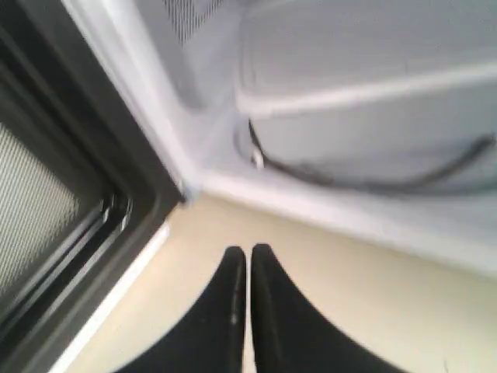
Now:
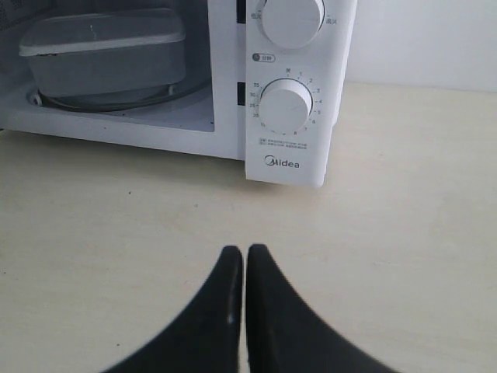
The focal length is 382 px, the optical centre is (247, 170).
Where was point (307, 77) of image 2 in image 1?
out of view
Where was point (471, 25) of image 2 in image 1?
out of view
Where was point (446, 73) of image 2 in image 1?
out of view
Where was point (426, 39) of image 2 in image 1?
out of view
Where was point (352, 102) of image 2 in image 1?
out of view
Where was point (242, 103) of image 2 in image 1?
out of view
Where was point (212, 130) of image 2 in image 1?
out of view
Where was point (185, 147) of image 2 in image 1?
out of view
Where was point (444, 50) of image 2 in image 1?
out of view
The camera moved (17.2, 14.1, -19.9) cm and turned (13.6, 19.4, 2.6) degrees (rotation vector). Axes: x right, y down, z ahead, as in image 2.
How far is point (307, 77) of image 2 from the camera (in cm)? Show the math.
In image 1: out of view, so can't triangulate
Depth by eye ≈ 32.3 cm
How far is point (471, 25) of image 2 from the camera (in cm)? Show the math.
In image 1: out of view, so can't triangulate
Depth by eye ≈ 57.2 cm
